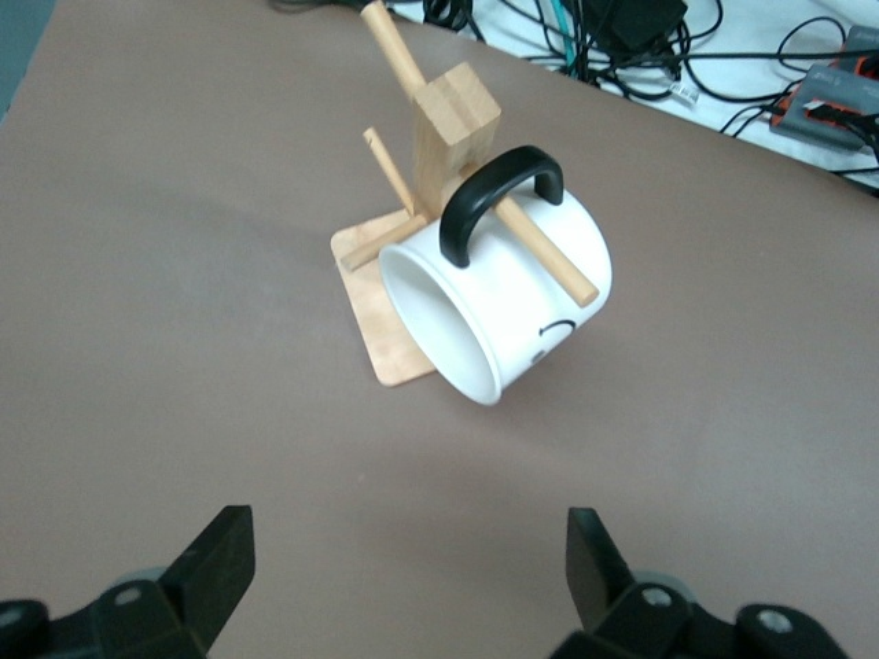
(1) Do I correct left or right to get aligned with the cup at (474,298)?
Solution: Right.
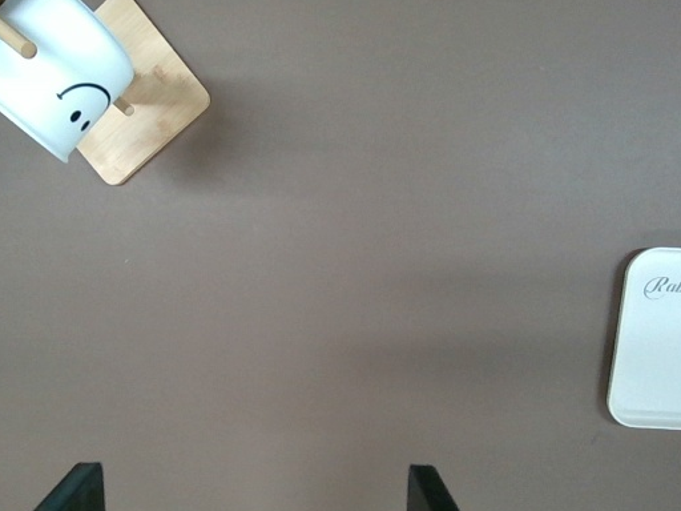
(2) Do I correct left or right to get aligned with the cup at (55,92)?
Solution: Left.
